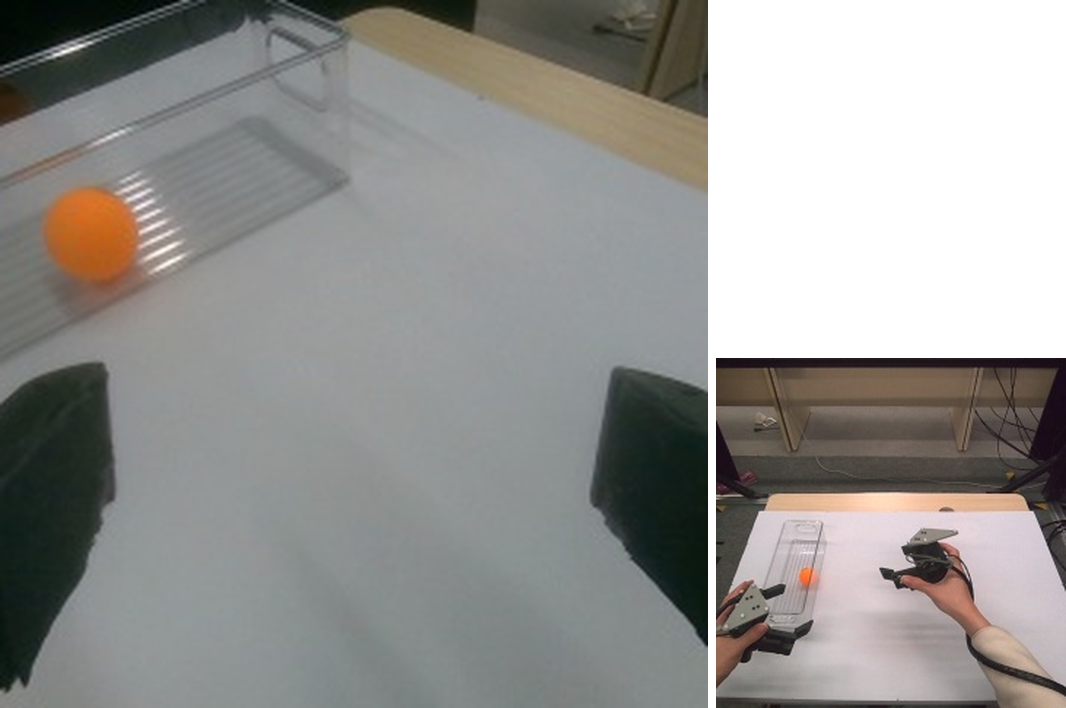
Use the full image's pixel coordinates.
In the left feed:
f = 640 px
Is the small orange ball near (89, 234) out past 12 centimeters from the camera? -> yes
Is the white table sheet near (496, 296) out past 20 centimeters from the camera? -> yes
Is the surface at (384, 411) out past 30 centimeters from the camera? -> no
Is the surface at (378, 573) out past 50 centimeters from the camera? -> no
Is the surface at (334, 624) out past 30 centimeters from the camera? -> no
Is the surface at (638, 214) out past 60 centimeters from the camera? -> no
